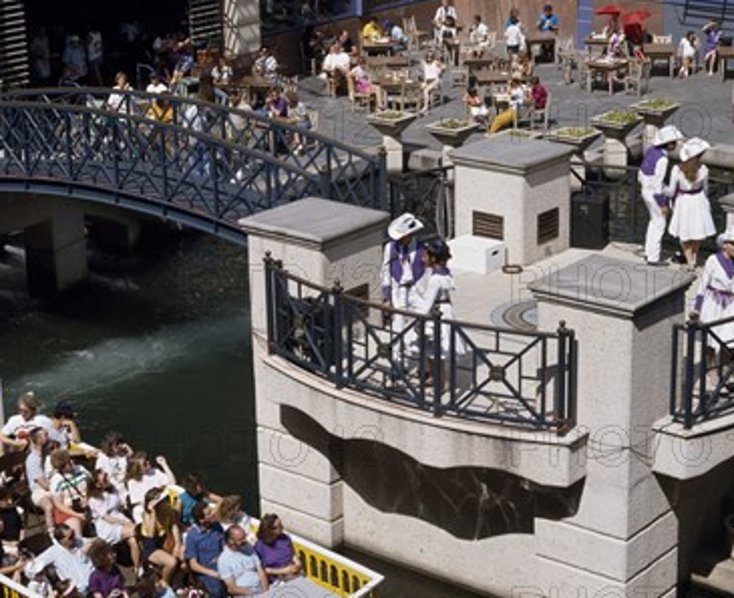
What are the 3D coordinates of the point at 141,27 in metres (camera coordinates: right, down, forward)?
(-4.38, -5.29, 33.62)

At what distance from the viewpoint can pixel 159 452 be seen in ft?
70.3

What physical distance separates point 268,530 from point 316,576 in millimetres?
846

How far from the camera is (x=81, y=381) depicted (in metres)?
24.1

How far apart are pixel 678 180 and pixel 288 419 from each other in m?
4.90

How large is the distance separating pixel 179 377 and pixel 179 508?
6.49 m

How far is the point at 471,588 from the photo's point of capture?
17.4 metres

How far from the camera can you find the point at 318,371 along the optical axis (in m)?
16.9

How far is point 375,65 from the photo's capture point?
3670 centimetres

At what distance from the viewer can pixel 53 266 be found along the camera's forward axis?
90.6ft

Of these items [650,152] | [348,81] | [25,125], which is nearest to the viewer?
[650,152]

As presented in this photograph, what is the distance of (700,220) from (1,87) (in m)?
13.8

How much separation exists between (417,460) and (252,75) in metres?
18.2

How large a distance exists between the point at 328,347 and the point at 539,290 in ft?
8.10

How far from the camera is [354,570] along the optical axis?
16.4 meters

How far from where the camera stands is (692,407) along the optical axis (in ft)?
51.0

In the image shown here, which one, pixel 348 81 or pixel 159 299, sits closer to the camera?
pixel 159 299

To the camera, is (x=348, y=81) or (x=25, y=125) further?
(x=348, y=81)

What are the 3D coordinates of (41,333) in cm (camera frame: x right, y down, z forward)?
(-495, 52, 2628)

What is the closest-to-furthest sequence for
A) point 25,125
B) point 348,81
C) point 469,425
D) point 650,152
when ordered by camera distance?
point 469,425, point 650,152, point 25,125, point 348,81

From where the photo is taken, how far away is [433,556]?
694 inches

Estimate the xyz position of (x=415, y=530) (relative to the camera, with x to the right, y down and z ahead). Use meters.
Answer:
(0.49, 2.34, 17.68)

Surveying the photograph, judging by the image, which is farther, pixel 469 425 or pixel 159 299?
pixel 159 299
